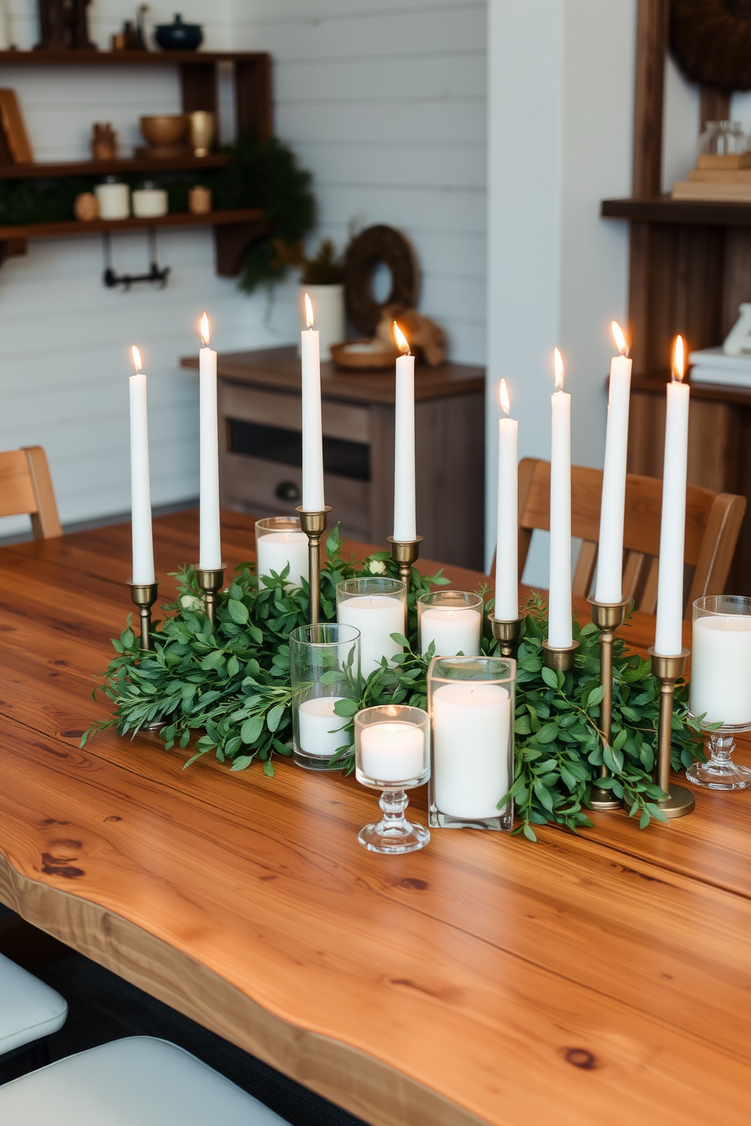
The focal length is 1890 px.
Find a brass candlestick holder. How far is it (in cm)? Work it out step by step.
Pixel: (608, 632)
Edges: (603, 807), (608, 602)
Span in the image = √((608 − 603)² + (807 − 602)²) = 205 px
True span ≈ 19.2 cm
Distance = focal length × true span / span in the image = 1890 × 19.2 / 205 = 177.0 cm
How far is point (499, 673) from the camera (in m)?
1.741
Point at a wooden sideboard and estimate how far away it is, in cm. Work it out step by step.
Pixel: (357, 448)
Edges: (182, 362), (483, 480)
Span in the image = √((483 − 182)² + (480 − 362)²) = 323 px
True span ≈ 74.4 cm
Distance = focal length × true span / span in the image = 1890 × 74.4 / 323 = 435.3 cm
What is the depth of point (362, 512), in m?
4.306
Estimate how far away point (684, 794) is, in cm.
182.3
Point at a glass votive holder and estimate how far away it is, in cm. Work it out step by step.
Pixel: (471, 740)
Edges: (471, 657), (471, 828)
Span in the image = 828 − 657 = 171 px
True span ≈ 15.7 cm
Distance = focal length × true span / span in the image = 1890 × 15.7 / 171 = 173.5 cm
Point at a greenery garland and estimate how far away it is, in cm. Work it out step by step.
Pixel: (257, 692)
Edges: (113, 642), (698, 741)
Span in the image = √((698 − 113)² + (741 − 642)²) = 593 px
True span ≈ 60.7 cm
Distance = focal length × true span / span in the image = 1890 × 60.7 / 593 = 193.5 cm
